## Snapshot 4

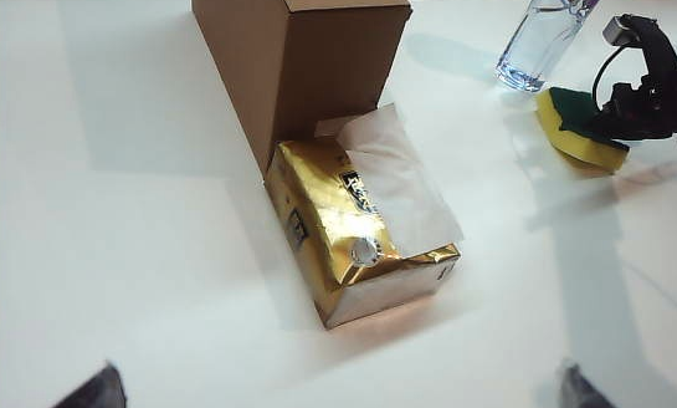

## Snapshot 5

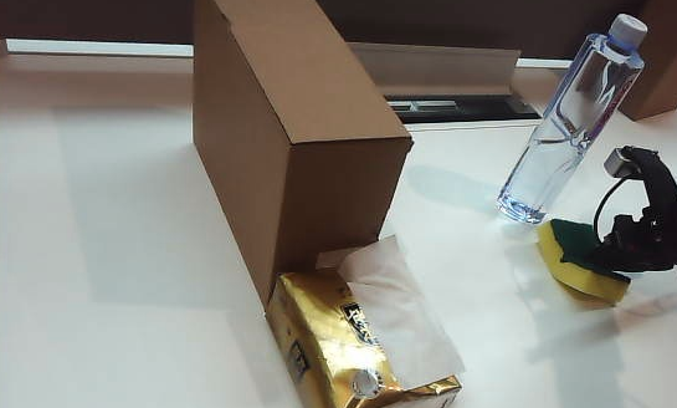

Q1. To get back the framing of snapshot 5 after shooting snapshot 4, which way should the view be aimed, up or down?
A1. up

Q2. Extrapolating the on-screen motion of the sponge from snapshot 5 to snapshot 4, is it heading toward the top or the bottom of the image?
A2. the top

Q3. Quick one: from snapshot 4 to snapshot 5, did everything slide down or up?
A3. down

